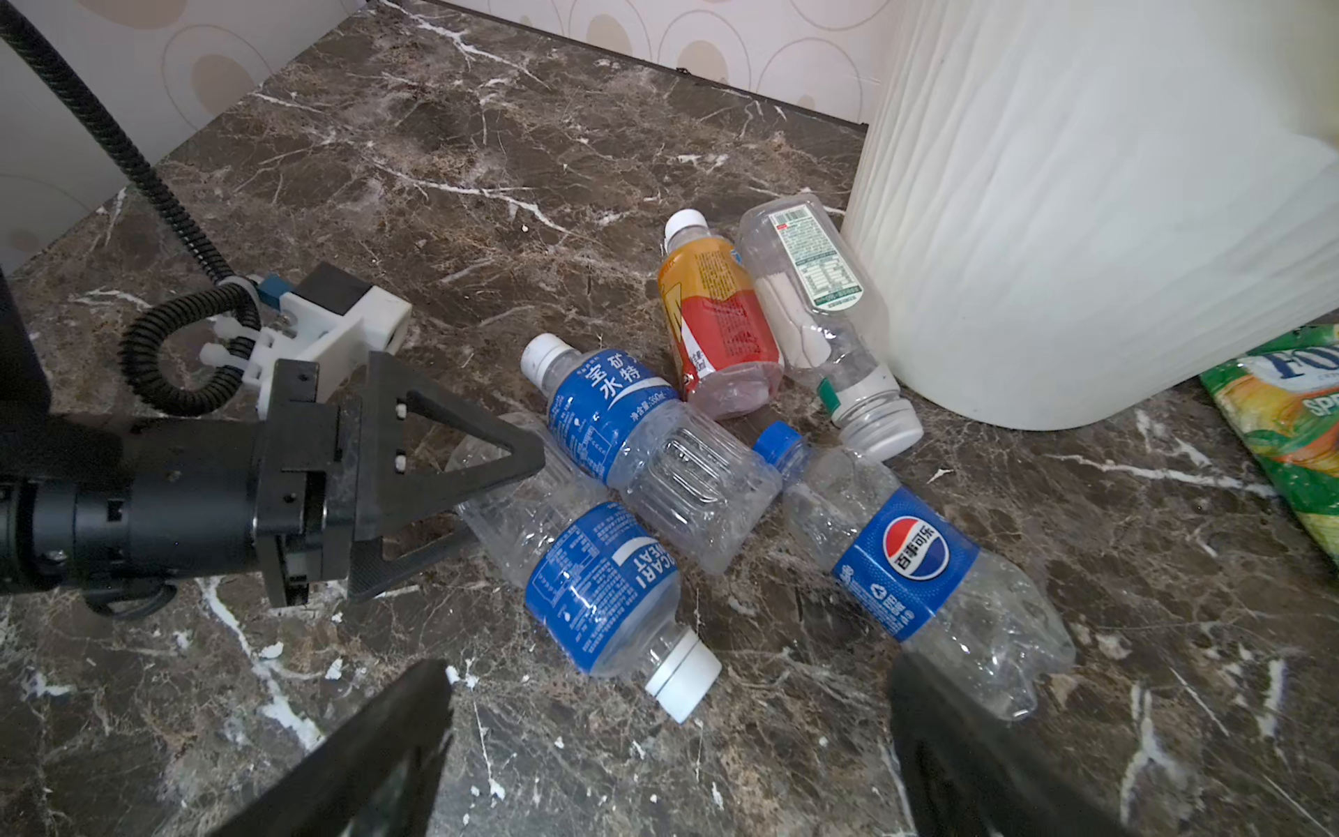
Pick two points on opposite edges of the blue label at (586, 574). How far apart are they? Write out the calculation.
Physical size ≈ 4.3 cm
Opposite edges: (552, 545), (630, 613)
Size in the image = sqrt((630 - 552)^2 + (613 - 545)^2) = 103 px
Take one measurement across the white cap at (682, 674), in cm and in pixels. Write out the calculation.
Physical size ≈ 2.1 cm
Opposite edges: (664, 661), (706, 692)
Size in the image = sqrt((706 - 664)^2 + (692 - 661)^2) = 52 px
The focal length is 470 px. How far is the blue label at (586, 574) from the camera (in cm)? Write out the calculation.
Distance = focal length * physical size / size in the image = 470 * 4.3 / 103 = 19.6 cm
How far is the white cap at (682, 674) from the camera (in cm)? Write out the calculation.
Distance = focal length * physical size / size in the image = 470 * 2.1 / 52 = 19.0 cm
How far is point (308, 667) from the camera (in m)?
0.250
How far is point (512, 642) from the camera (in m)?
0.252
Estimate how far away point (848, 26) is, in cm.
39.8
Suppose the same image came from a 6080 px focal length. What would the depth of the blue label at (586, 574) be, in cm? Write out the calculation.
Distance = focal length * physical size / size in the image = 6080 * 4.3 / 103 = 253.8 cm
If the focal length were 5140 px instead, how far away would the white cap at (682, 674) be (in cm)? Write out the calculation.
Distance = focal length * physical size / size in the image = 5140 * 2.1 / 52 = 207.6 cm
